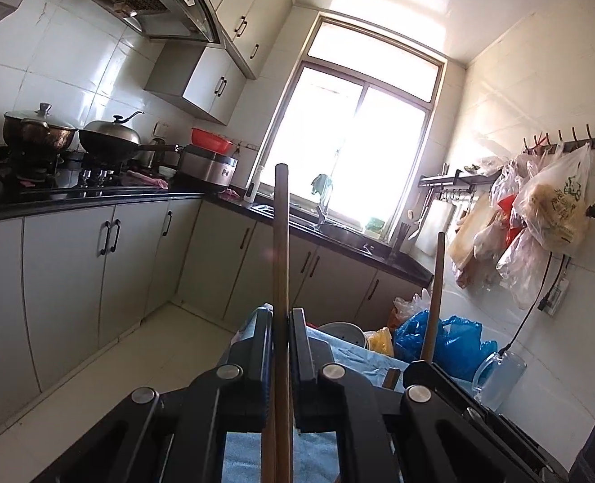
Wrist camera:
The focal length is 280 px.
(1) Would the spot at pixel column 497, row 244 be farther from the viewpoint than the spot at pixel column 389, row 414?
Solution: Yes
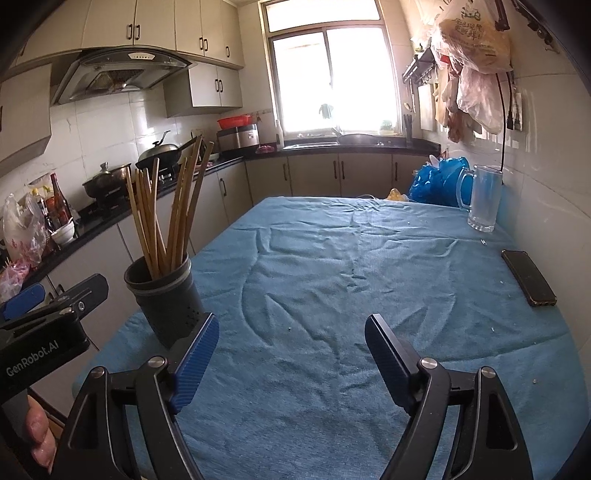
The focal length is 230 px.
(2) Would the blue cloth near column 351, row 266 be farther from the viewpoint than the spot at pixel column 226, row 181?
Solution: No
